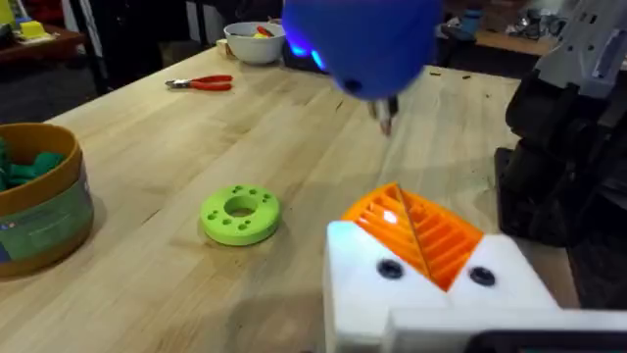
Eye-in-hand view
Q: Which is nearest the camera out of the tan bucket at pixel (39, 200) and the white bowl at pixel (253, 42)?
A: the tan bucket
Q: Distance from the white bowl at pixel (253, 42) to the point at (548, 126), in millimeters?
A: 617 millimeters
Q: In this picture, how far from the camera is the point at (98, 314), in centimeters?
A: 31.1 centimeters
